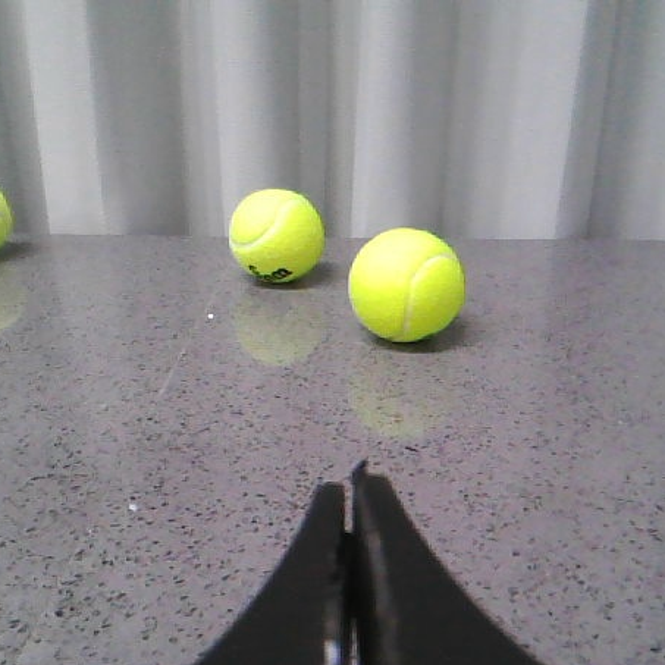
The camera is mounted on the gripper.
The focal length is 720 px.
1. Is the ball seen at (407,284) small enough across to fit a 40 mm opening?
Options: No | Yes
No
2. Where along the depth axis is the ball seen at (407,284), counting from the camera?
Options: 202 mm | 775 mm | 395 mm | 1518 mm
395 mm
